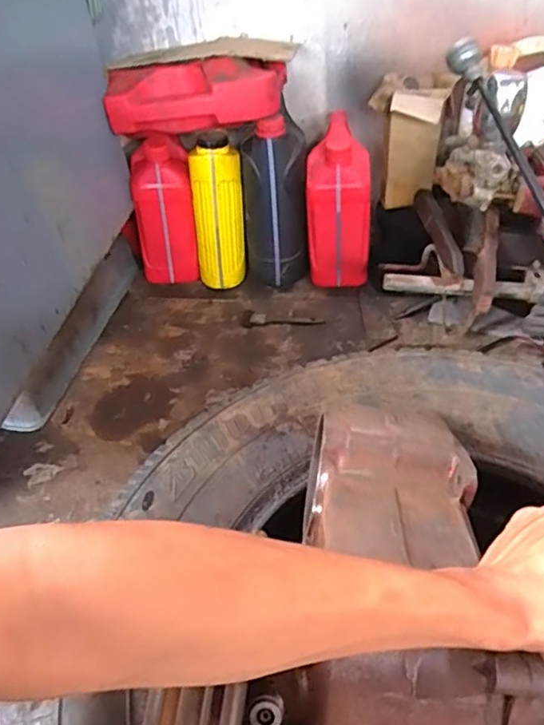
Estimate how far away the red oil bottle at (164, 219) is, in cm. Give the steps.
Edge pixels: (154, 134), (171, 284)
Real span ~ 29.1 cm
Span in the image = sqrt((171 - 154)**2 + (284 - 134)**2) = 151 px
Focal length ~ 580 px
Distance = focal length * real span / span in the image = 580 * 29.1 / 151 = 111.8 cm
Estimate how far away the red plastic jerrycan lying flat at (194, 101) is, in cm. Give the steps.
Edge pixels: (103, 104), (285, 83)
Real span ~ 30.4 cm
Span in the image = sqrt((285 - 103)**2 + (104 - 83)**2) = 183 px
Distance = focal length * real span / span in the image = 580 * 30.4 / 183 = 96.3 cm
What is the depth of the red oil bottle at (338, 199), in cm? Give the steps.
Edge pixels: (338, 110), (338, 288)
Real span ~ 34.0 cm
Span in the image = 288 - 110 = 178 px
Distance = focal length * real span / span in the image = 580 * 34.0 / 178 = 110.8 cm
